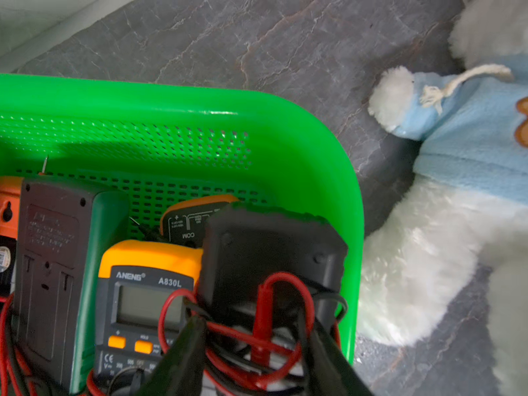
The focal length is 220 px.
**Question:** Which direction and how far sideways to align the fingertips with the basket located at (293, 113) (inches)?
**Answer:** 0.7 inches right

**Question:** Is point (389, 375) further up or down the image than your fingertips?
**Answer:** down

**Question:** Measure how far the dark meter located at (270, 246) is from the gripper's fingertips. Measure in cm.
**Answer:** roughly 3.1 centimetres

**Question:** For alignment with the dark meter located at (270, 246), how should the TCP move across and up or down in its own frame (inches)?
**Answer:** 0.2 inches right / 1.0 inches up

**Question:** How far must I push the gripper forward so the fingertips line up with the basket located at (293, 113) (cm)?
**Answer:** roughly 6.3 centimetres

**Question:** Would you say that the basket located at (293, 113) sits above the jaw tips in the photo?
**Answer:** yes

